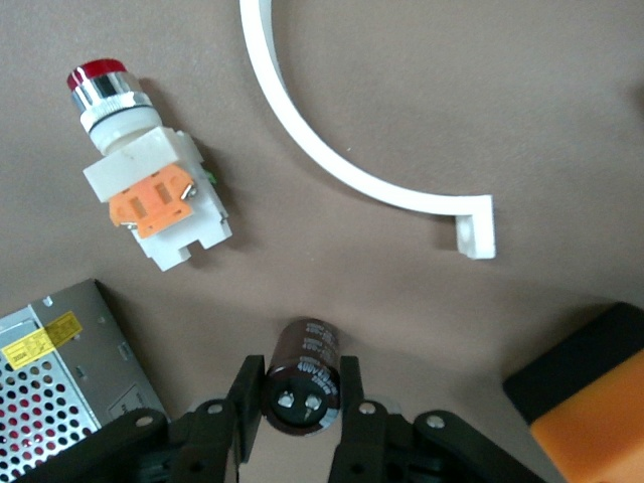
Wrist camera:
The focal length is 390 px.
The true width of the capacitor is 28 millimetres.
